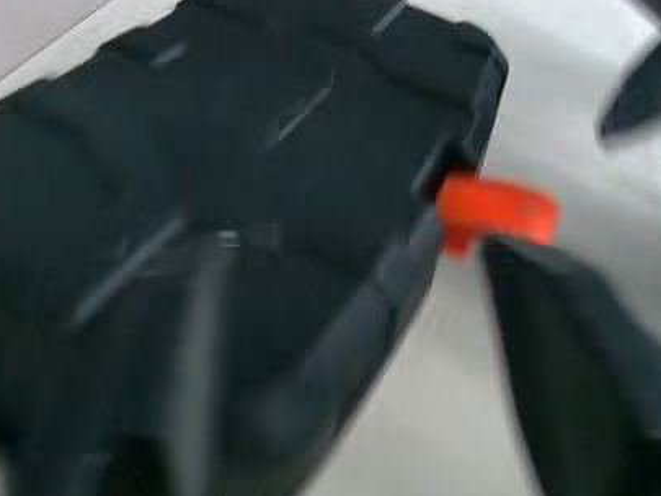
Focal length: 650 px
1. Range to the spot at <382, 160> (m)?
0.20 m, roughly.
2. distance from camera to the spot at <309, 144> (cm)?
Somewhere near 20 cm.
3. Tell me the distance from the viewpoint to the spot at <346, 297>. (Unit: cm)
16 cm.
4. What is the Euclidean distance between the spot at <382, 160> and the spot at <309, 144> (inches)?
approx 1 in
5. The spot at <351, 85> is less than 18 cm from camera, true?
no
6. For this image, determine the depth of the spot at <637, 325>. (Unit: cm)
Around 7 cm.
